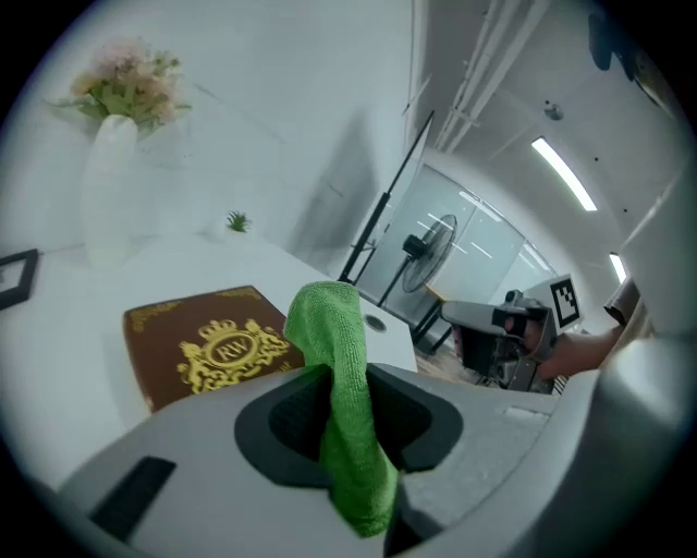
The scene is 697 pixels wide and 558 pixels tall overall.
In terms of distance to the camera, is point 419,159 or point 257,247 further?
point 419,159

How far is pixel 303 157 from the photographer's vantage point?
0.525 metres

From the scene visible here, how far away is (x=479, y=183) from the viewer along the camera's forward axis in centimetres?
212.5

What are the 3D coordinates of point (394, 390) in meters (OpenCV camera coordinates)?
(0.022, 0.052, 0.067)

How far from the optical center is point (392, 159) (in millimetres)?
1662

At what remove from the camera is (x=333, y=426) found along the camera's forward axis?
7.7 cm

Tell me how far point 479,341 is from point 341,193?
109.8 cm

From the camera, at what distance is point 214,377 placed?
0.299 feet

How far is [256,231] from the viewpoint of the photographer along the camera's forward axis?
0.541 meters

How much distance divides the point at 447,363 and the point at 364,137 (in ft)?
9.244

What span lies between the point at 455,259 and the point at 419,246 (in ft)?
5.359

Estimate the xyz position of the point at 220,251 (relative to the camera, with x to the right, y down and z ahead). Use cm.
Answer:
(-29.5, -6.8, 32.5)

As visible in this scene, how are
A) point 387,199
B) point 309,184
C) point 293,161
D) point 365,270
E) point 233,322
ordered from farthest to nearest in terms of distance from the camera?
point 365,270
point 387,199
point 309,184
point 293,161
point 233,322

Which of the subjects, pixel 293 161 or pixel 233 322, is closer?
pixel 233 322

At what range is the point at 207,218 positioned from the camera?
0.335 meters

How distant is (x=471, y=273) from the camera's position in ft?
8.026

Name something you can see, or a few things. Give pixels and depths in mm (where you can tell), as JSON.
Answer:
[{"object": "pale vase", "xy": [113, 186]}, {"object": "book", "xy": [207, 350], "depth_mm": 106}, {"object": "cloth", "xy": [332, 328], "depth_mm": 100}]

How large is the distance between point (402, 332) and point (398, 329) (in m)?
0.015
